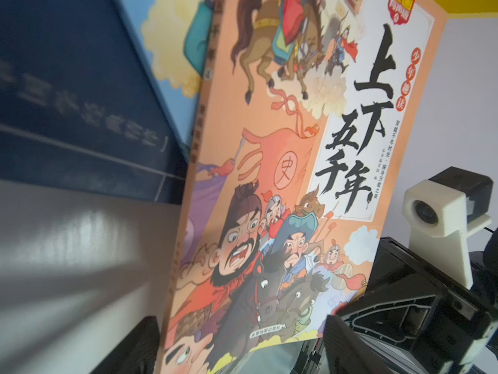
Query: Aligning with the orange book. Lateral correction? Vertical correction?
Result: 3.2 cm right; 8.7 cm up
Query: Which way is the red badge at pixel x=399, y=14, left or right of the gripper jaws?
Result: right
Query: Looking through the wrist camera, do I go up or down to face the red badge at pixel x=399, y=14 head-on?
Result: up
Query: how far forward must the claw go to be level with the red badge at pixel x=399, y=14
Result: roughly 8.2 cm
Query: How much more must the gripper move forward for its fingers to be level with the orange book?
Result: roughly 4.9 cm
